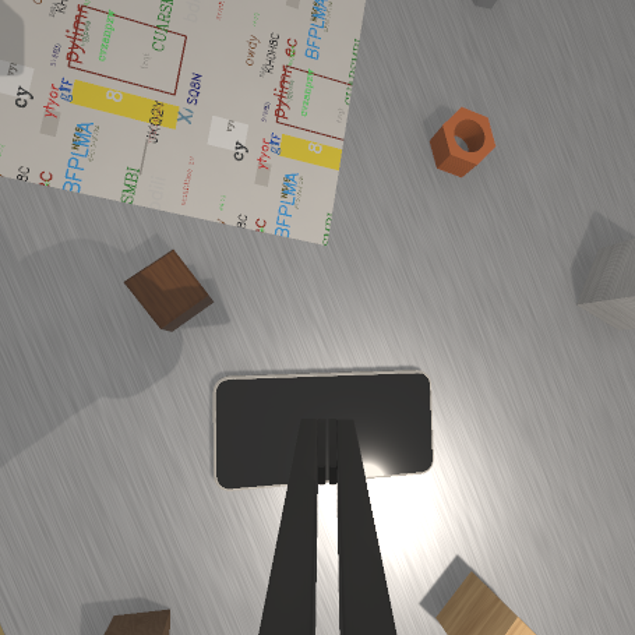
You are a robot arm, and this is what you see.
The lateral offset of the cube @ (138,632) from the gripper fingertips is 11 cm to the left.
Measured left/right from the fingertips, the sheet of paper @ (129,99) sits 13 cm to the left.
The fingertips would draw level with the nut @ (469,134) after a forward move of 25 cm.
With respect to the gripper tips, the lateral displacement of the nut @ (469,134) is 11 cm to the right.
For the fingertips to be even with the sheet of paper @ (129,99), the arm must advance 22 cm.
